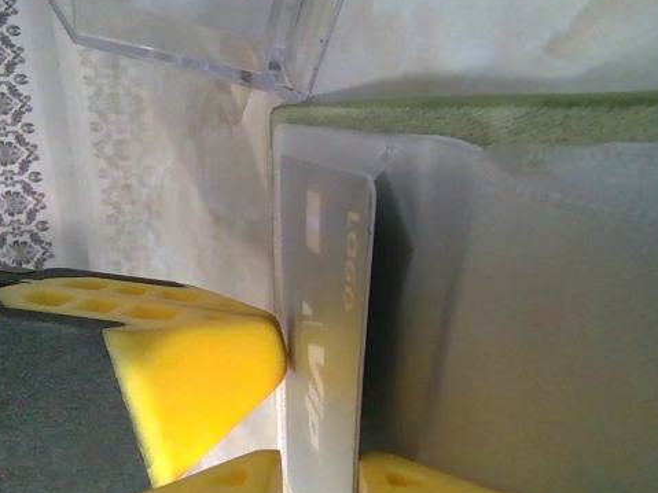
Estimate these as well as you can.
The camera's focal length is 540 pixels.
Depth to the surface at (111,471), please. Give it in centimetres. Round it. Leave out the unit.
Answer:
10
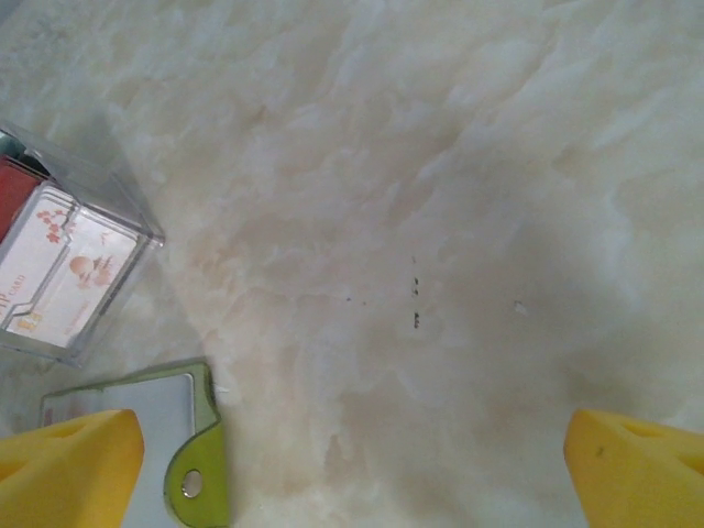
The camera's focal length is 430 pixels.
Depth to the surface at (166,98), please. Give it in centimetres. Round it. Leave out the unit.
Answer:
30
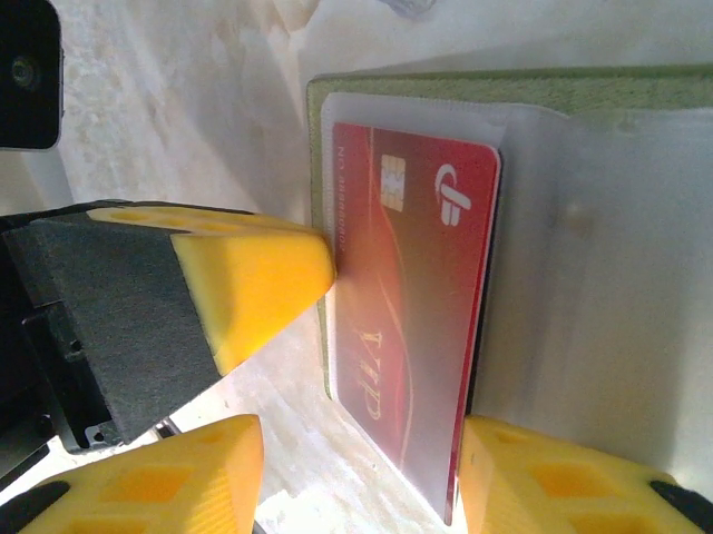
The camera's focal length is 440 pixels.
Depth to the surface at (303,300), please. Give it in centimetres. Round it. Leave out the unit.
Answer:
11
